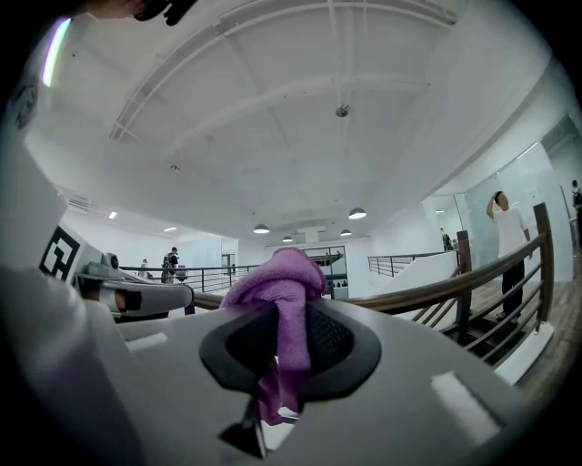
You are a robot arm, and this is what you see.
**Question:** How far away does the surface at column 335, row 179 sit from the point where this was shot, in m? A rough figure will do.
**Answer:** 4.0

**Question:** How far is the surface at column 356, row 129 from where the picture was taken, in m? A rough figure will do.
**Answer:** 2.3

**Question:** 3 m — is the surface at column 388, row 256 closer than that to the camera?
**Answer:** Nope

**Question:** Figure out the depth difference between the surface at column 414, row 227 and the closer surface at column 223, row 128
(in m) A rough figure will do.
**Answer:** 0.8

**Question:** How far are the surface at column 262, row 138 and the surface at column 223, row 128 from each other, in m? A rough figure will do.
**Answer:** 0.8

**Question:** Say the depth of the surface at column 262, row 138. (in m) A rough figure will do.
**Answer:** 2.5

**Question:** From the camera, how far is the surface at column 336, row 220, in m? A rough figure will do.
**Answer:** 6.6

